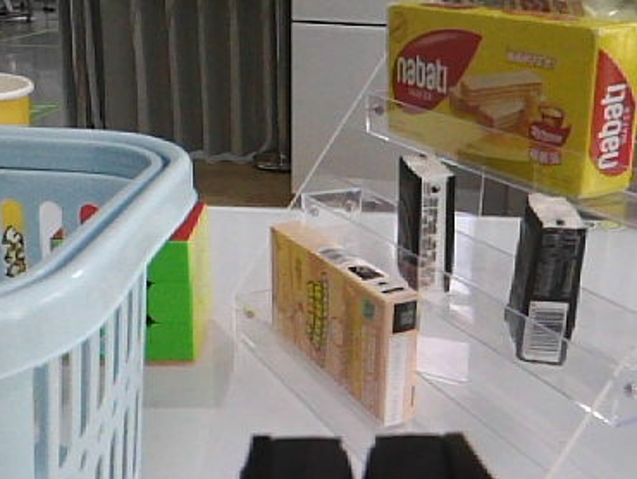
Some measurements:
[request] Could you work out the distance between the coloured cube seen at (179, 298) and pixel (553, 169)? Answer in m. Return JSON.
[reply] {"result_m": 0.25}
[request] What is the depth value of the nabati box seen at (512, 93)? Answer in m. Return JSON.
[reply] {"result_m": 0.49}
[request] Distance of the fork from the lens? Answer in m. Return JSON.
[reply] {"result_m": null}
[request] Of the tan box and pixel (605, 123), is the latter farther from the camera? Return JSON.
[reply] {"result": false}
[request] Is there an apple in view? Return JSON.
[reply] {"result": false}
